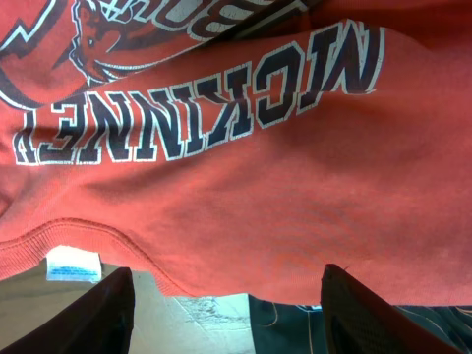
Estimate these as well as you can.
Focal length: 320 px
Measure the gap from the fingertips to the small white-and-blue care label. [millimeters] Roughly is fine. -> 134 mm
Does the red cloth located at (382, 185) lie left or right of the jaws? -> right
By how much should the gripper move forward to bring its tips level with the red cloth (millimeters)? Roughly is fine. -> 75 mm
